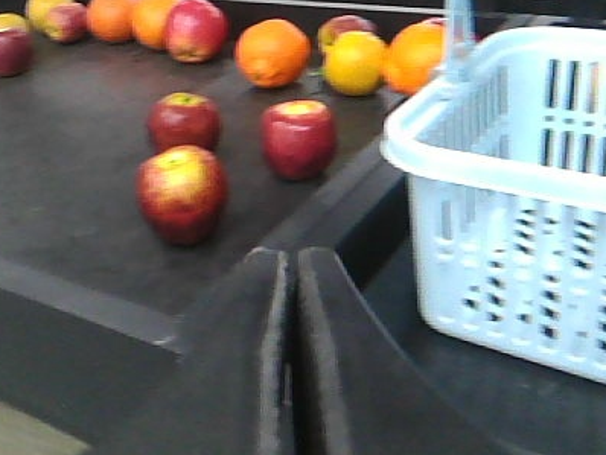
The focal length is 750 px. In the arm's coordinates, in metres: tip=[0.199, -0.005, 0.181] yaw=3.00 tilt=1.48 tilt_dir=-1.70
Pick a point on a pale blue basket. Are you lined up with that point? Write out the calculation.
Pale blue basket: pixel (576, 189)
Spot straight below the gripper: below the picture
Gap right in the picture ≈ 0.146 m
Gap up in the picture ≈ 0.248 m
Picture right, in the arm's axes = (cos(yaw), sin(yaw)) = (cos(3.00), sin(3.00)) = (-0.990, 0.141)
Picture up, in the arm's axes = (-sin(yaw), cos(yaw)) = (-0.141, -0.990)
Move = gap right × picture right + gap up × picture up = 0.146 × (-0.990, 0.141) + 0.248 × (-0.141, -0.990) = (-0.180, -0.225) m
Goal = tip + move = (0.199, -0.005) + (-0.180, -0.225) = (0.019, -0.230) m
Distance to move = √((-0.180)² + (-0.225)²) = 0.288 m
Lined up (within 0.02 m)? 0.288 ≥ 0.02, so no
